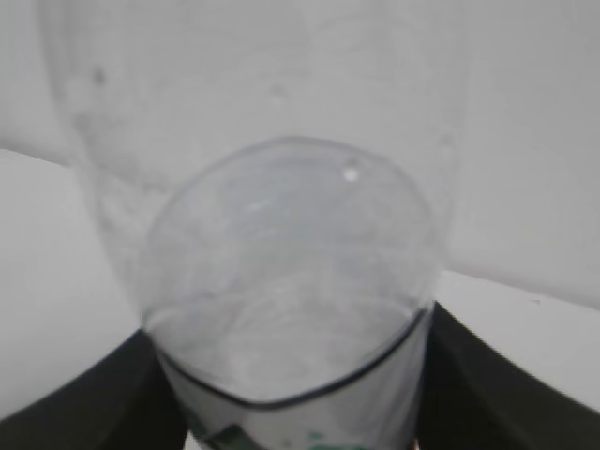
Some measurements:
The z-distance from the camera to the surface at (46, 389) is 0.325 meters.
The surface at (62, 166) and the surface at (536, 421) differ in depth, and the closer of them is the surface at (536, 421).
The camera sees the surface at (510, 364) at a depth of 0.082 meters.
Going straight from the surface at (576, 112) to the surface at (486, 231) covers 0.130 meters.
